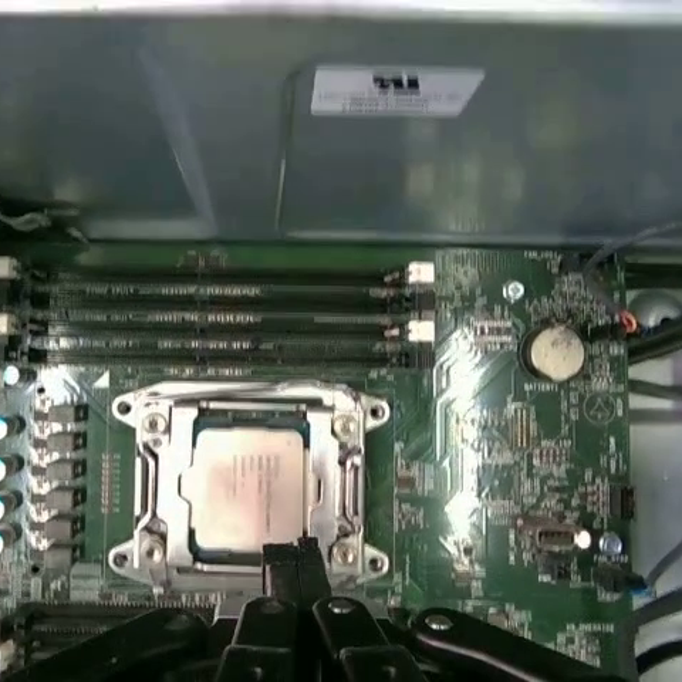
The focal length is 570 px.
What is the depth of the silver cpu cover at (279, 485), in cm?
20.5
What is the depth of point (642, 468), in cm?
22.4
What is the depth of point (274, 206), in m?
0.177
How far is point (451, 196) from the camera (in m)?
0.165
